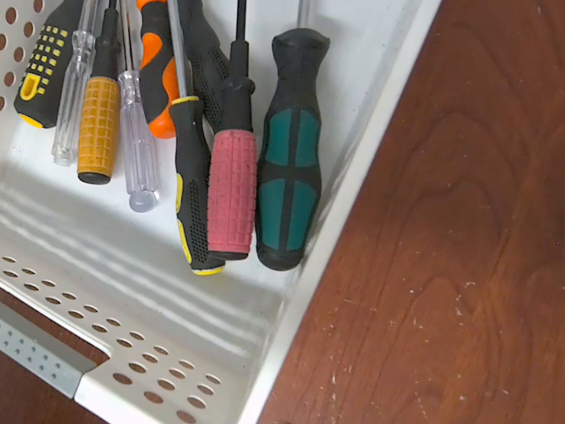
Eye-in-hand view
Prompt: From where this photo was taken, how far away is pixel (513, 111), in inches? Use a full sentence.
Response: From the lens, pixel (513, 111) is about 9.5 in away.

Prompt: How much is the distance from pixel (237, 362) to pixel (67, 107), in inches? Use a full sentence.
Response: Pixel (237, 362) and pixel (67, 107) are 6.4 in apart.

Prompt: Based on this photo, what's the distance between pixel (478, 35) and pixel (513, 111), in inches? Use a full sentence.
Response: The segment joining pixel (478, 35) and pixel (513, 111) has a length of 1.5 in.

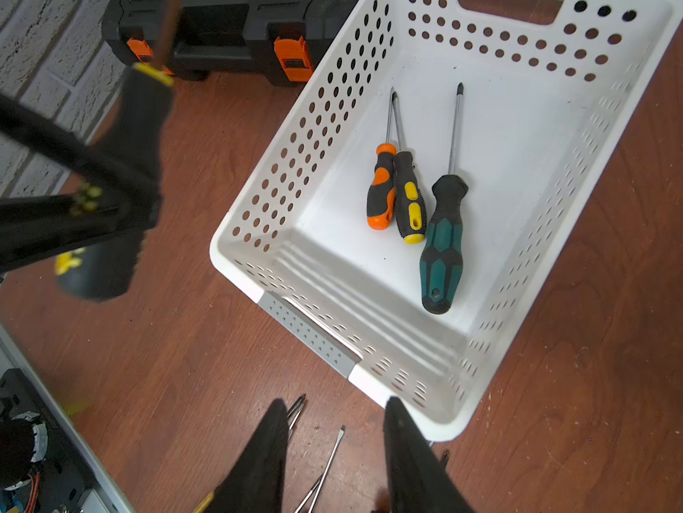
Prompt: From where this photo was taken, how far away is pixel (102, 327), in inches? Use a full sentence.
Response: From the lens, pixel (102, 327) is about 13.8 in away.

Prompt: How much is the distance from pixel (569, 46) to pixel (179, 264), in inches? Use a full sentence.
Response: Pixel (569, 46) and pixel (179, 264) are 16.5 in apart.

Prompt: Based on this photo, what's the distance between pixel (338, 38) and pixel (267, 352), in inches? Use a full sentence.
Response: The segment joining pixel (338, 38) and pixel (267, 352) has a length of 10.7 in.

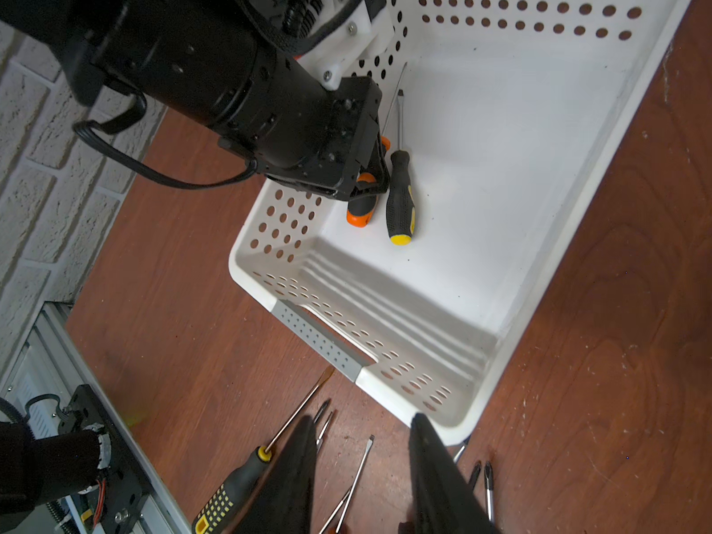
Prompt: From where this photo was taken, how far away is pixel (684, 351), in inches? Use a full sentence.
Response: From the lens, pixel (684, 351) is about 7.0 in away.

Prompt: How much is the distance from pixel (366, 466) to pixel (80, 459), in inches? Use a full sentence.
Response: Pixel (366, 466) and pixel (80, 459) are 13.4 in apart.

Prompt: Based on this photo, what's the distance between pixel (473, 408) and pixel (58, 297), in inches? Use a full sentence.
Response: The segment joining pixel (473, 408) and pixel (58, 297) has a length of 29.2 in.

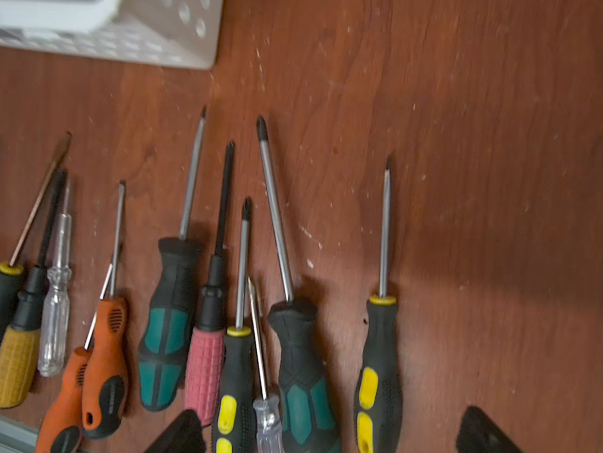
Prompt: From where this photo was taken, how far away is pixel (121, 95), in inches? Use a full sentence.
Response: From the lens, pixel (121, 95) is about 9.4 in away.

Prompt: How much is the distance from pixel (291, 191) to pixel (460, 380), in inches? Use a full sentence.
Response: Pixel (291, 191) and pixel (460, 380) are 5.5 in apart.

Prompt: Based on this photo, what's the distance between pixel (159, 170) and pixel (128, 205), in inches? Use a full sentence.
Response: The segment joining pixel (159, 170) and pixel (128, 205) has a length of 1.3 in.

